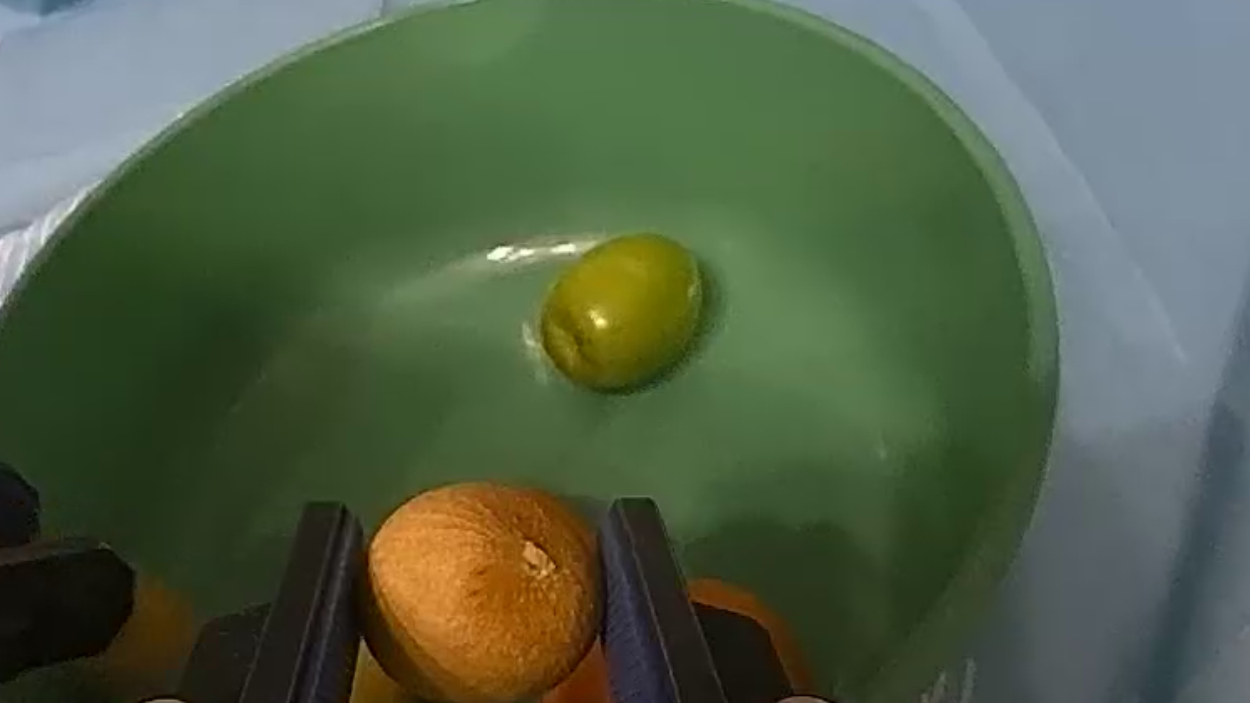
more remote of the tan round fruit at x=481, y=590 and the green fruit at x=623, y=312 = The green fruit.
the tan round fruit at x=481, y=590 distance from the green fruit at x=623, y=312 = 5 inches.
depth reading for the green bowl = 10 inches.
